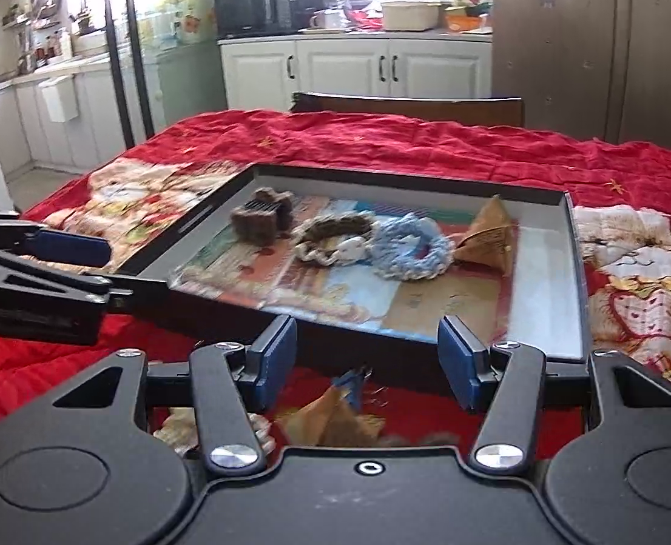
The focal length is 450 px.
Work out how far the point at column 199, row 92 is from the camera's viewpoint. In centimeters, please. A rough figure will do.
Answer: 214 centimeters
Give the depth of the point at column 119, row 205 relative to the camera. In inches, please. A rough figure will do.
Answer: 20 inches
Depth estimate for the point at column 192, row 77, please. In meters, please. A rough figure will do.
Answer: 2.07 meters
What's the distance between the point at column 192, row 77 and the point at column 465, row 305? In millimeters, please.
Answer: 2189 millimeters
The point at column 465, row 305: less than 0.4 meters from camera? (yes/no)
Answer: yes
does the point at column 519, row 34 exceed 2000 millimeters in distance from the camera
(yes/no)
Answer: no
